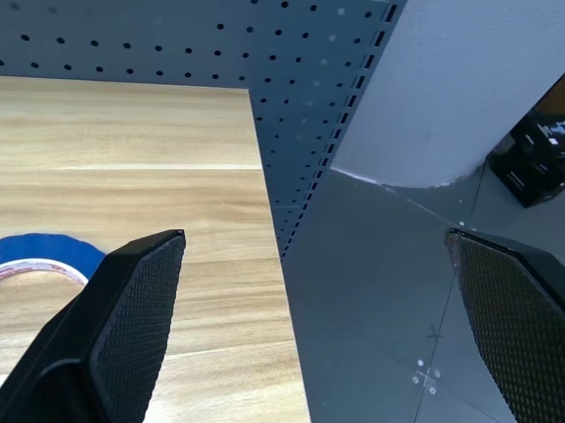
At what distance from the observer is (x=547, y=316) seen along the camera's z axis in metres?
0.067

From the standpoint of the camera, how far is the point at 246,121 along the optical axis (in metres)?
0.366

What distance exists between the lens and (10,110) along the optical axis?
298 mm

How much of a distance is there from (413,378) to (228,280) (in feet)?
3.029

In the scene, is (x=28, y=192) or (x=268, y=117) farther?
(x=268, y=117)

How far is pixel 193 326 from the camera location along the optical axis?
9.32 inches

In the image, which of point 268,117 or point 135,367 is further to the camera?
point 268,117

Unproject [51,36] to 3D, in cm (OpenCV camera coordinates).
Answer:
(-18.1, -13.8, 29.8)

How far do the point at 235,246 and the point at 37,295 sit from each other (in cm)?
12.5

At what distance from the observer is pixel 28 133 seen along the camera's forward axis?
0.291m

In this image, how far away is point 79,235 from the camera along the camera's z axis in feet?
0.838

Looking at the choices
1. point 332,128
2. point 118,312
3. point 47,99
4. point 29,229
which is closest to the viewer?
point 118,312

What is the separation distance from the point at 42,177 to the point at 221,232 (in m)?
0.133

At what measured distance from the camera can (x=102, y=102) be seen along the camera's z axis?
32.8 cm

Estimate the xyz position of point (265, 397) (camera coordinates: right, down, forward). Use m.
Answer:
(-0.010, 0.106, 0.223)

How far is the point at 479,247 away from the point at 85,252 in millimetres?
227

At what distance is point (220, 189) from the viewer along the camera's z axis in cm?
30.7

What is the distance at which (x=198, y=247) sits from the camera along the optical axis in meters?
0.271

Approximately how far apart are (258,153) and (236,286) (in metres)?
0.131

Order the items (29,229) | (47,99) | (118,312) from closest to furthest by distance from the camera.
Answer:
(118,312) → (29,229) → (47,99)

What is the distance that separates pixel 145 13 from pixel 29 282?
0.712 ft

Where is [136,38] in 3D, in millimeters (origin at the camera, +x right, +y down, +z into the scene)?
(-121, -144, 317)

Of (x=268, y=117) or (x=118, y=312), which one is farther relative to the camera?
(x=268, y=117)
